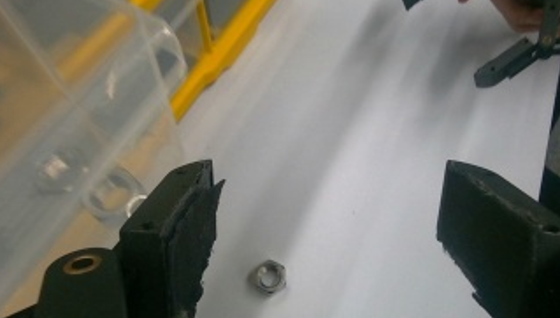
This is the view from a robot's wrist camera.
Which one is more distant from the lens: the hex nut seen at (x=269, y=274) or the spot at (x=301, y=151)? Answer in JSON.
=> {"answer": "spot at (x=301, y=151)"}
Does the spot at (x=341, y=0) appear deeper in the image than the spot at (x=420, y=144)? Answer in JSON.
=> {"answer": true}
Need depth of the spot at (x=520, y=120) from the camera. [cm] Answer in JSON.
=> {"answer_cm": 32.9}
